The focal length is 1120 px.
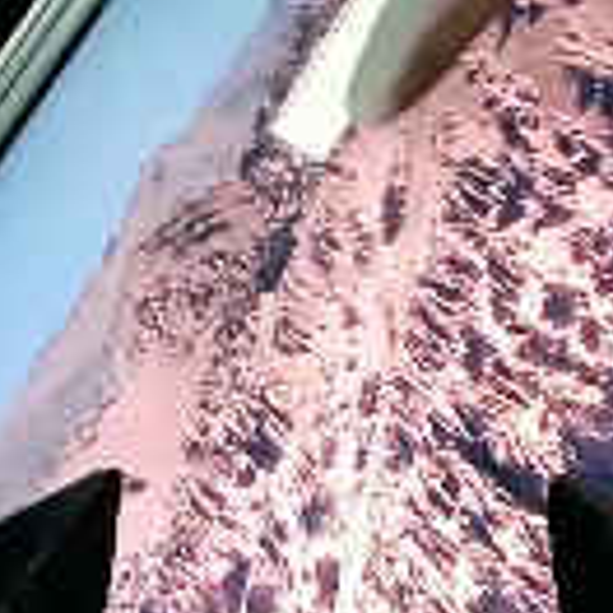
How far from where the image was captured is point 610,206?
0.56m

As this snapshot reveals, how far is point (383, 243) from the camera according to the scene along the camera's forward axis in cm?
61.8

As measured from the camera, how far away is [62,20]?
84.9cm

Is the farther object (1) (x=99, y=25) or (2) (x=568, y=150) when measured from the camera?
(1) (x=99, y=25)

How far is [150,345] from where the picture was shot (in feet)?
2.22

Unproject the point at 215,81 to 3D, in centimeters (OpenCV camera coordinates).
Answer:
(-5.9, -14.8, 73.2)

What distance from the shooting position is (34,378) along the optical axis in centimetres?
72.2

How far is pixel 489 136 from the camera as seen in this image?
60.8 centimetres

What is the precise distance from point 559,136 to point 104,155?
1.066 ft

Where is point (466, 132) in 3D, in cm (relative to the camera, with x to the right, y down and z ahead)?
(8.8, -9.6, 61.5)

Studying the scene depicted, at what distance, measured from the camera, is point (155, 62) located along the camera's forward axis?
77.4 cm

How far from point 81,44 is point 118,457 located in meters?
0.34

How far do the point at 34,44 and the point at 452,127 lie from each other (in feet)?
1.27

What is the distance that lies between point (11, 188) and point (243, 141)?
207 millimetres

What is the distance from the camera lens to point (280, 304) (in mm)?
637

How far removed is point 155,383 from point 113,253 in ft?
0.34

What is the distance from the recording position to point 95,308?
71.3 centimetres

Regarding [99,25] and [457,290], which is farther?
[99,25]

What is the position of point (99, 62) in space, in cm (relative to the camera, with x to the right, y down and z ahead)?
(-15.0, -17.7, 80.8)

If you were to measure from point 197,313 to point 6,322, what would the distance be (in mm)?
167
